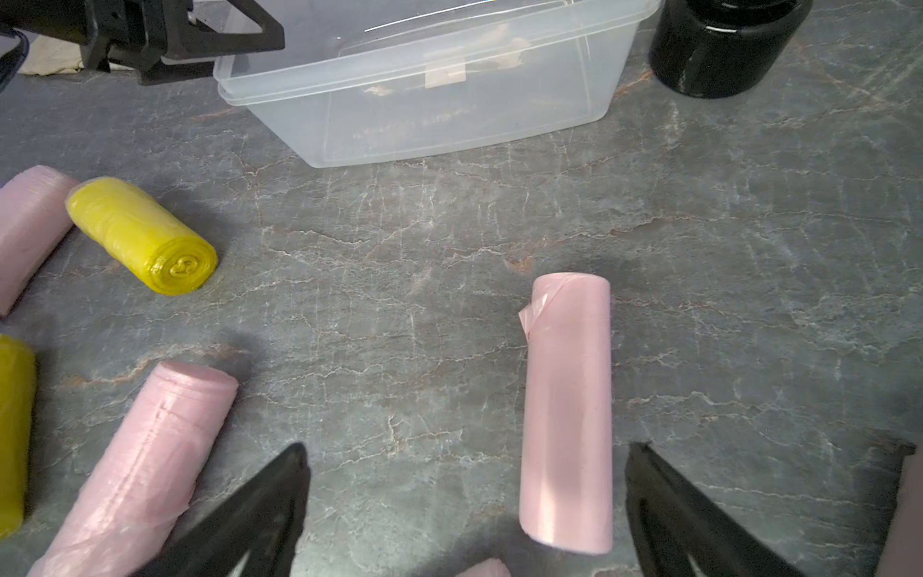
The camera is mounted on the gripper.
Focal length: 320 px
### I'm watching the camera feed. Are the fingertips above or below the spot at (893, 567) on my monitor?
above

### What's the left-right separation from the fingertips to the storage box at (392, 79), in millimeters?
48 mm to the left

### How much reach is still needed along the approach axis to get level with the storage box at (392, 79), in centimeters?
18.3 cm

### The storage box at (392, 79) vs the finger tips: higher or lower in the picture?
higher

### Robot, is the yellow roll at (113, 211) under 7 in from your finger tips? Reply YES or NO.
NO

